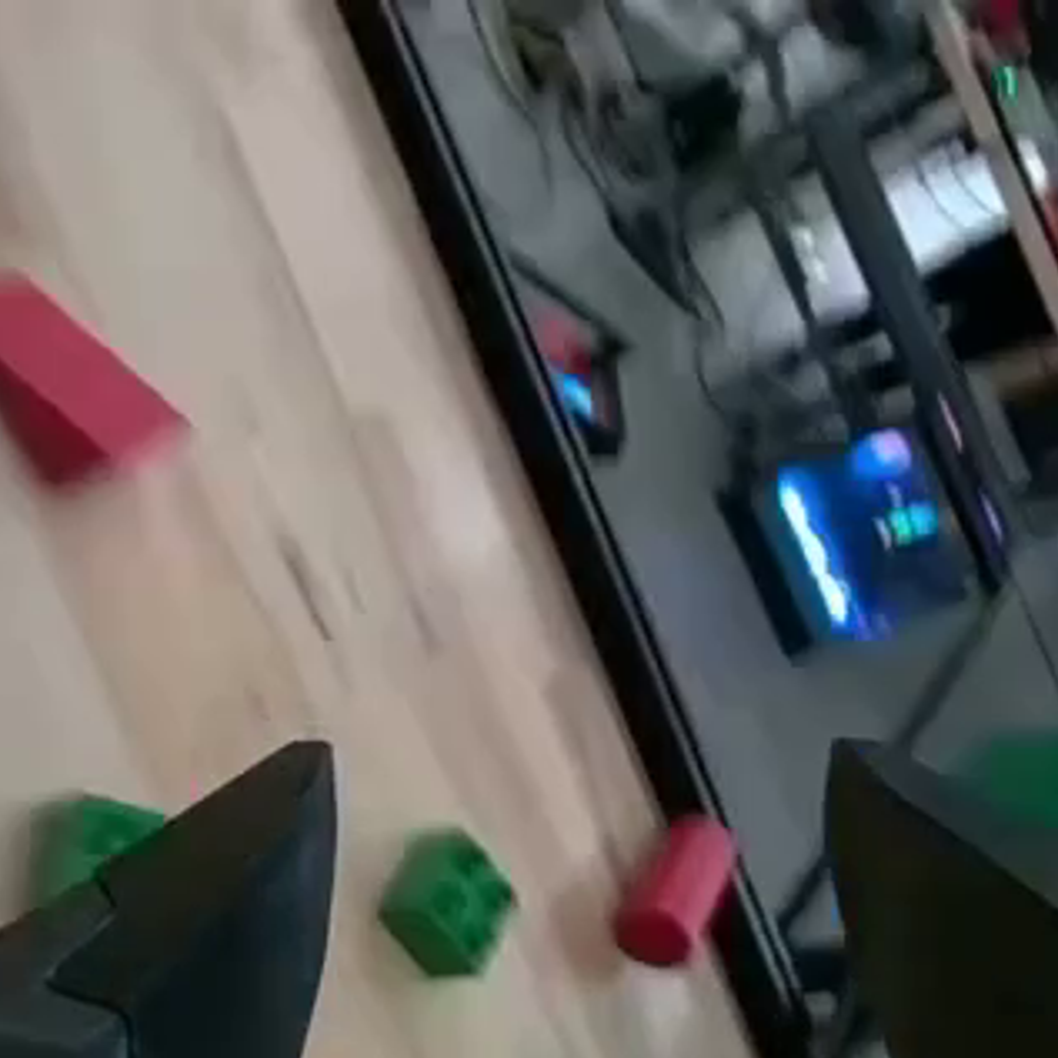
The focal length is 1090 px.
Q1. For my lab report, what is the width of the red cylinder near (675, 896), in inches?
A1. To fit around the red cylinder near (675, 896), the fingers should spread 1.2 in.

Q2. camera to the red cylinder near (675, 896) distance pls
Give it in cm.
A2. The distance from the camera to the red cylinder near (675, 896) is 40.3 cm.

